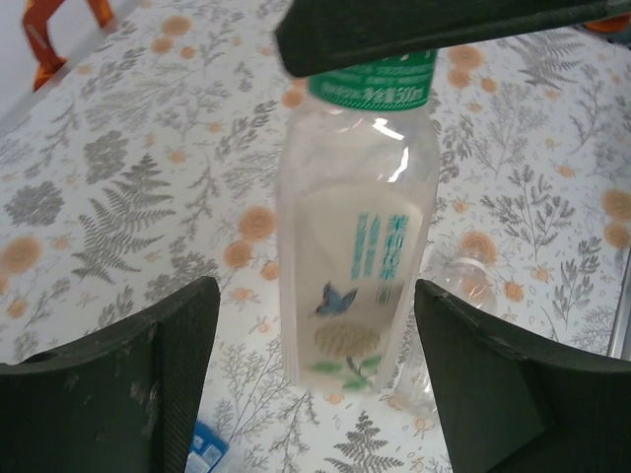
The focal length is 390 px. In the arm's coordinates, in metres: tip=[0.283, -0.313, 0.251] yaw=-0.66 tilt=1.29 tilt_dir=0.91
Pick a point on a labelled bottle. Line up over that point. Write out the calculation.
Labelled bottle: pixel (359, 247)
Going straight down, the gripper lands at: (315, 285)
Error right in the image ≈ 0.016 m
Error up in the image ≈ 0.009 m
Image right, in the arm's axes = (cos(yaw), sin(yaw)) = (cos(-0.66), sin(-0.66)) = (0.790, -0.613)
Image up, in the arm's axes = (-sin(yaw), cos(yaw)) = (0.613, 0.790)
Move = error right × image right + error up × image up = 0.016 × (0.790, -0.613) + 0.009 × (0.613, 0.790) = (0.018, -0.003) m
Target = tip + move = (0.283, -0.313) + (0.018, -0.003) = (0.301, -0.316) m
Length of the move = √(0.018² + (-0.003)²) = 0.018 m
Lined up before moving (within 0.02 m)? 0.018 < 0.02, so yes
